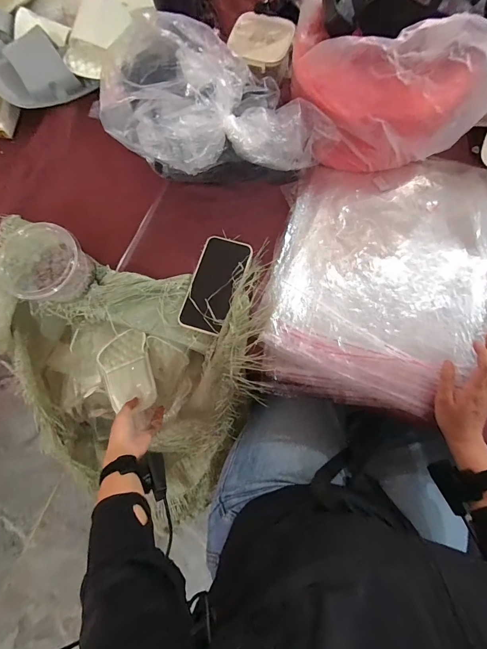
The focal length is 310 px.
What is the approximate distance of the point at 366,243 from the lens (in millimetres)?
504

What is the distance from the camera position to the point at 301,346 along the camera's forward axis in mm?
476

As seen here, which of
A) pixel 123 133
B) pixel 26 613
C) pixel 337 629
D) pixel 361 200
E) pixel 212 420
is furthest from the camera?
pixel 26 613

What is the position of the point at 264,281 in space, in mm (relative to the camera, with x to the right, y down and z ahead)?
(35, -69, 499)

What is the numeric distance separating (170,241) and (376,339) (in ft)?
1.261

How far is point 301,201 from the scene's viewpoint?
53.0 cm

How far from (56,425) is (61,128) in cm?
61.4

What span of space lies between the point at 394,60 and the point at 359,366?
40.3cm

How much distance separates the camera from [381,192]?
1.712ft

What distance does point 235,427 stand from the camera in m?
0.603

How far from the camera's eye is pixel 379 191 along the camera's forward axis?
1.707 feet

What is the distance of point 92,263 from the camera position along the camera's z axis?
52.7 cm

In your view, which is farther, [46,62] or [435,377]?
[46,62]

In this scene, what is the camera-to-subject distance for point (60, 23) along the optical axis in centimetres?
59.8

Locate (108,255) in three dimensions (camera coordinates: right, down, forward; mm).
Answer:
(-226, -116, 538)

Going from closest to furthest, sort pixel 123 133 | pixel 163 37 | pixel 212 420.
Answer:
pixel 163 37
pixel 123 133
pixel 212 420

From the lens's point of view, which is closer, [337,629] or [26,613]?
[337,629]

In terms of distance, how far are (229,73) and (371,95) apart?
200 mm

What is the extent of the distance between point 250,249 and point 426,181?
324 mm

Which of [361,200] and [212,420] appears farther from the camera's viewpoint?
[212,420]

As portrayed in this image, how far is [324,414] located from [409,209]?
385 mm

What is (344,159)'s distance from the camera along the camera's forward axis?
1.690 ft

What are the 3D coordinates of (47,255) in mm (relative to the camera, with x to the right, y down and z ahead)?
(-306, -109, 508)
